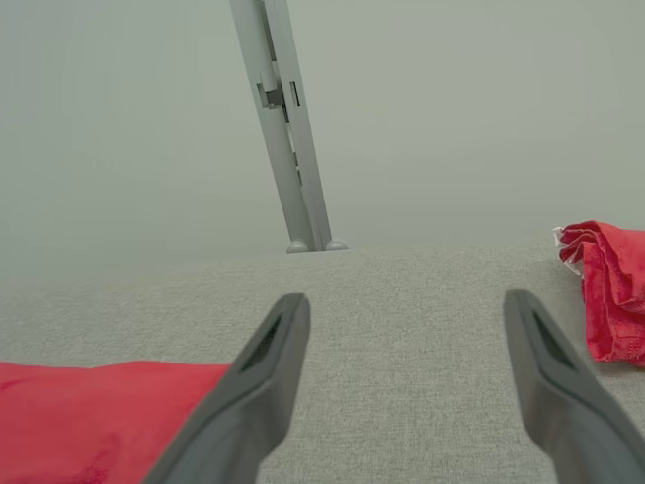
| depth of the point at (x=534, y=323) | 9.3 cm |
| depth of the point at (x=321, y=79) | 73.3 cm |
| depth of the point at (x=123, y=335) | 42.5 cm |
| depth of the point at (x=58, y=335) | 44.8 cm |
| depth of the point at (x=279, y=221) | 86.7 cm |
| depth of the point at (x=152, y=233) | 92.2 cm |
